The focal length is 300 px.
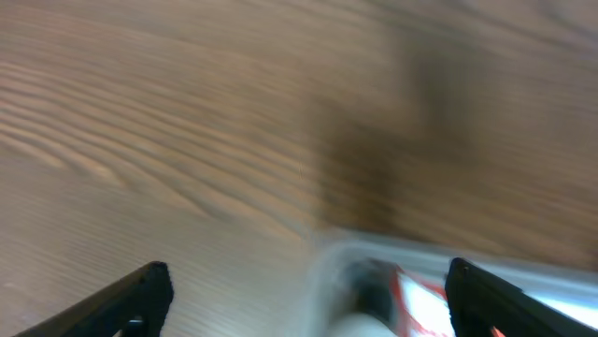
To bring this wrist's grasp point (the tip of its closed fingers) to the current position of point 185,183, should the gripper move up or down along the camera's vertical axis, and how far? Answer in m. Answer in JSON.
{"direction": "up", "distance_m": 0.022}

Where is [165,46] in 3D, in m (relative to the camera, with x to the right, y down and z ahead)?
(-0.126, -0.114, 0.280)

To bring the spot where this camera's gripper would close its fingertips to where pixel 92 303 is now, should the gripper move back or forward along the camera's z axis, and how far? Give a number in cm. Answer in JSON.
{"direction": "back", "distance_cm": 2.9}

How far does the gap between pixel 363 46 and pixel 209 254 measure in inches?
8.38

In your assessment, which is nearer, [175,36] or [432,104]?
[432,104]

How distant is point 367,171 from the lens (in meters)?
0.236

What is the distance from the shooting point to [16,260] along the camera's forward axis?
0.253 metres

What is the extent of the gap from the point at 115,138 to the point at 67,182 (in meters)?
0.056

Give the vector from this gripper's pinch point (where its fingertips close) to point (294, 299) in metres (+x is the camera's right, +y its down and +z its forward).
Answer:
(-0.004, 0.062, 0.128)

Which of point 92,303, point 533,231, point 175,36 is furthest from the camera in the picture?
point 175,36

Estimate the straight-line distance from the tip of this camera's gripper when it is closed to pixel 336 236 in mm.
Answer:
138

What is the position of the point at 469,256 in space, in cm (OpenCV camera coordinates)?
(12.1, 6.3, 21.6)

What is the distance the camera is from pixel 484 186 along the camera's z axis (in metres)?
0.225

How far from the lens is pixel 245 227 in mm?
238

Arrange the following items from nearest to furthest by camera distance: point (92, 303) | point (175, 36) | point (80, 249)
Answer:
1. point (92, 303)
2. point (80, 249)
3. point (175, 36)

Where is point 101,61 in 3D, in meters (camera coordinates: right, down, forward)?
(-0.189, -0.102, 0.285)

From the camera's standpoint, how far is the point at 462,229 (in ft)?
0.723

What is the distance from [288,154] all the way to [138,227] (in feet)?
0.446

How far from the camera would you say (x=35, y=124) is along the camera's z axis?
0.913 ft

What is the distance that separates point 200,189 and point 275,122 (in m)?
0.083

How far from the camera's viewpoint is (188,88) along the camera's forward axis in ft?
0.880

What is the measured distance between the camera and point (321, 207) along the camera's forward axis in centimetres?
23.5

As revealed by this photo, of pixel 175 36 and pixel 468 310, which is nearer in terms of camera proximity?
pixel 468 310

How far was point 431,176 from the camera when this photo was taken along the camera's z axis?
23.1 cm

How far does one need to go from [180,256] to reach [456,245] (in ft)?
0.686

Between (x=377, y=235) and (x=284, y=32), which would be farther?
(x=284, y=32)

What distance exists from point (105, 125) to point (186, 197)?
0.105m
